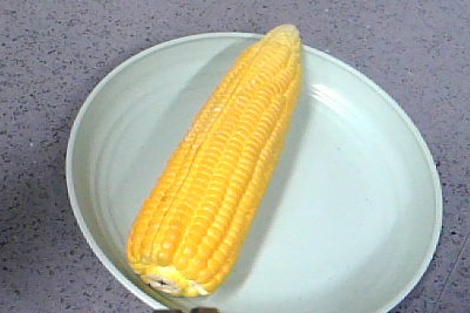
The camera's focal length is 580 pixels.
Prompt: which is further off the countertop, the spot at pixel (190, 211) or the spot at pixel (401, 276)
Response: The spot at pixel (190, 211)

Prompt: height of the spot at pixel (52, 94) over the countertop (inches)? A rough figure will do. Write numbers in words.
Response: Zero inches

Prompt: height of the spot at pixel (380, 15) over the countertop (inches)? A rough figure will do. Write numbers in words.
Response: Zero inches

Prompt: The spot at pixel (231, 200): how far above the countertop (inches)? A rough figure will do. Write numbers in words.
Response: Two inches

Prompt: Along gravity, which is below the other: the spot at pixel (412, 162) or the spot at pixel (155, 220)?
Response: The spot at pixel (412, 162)

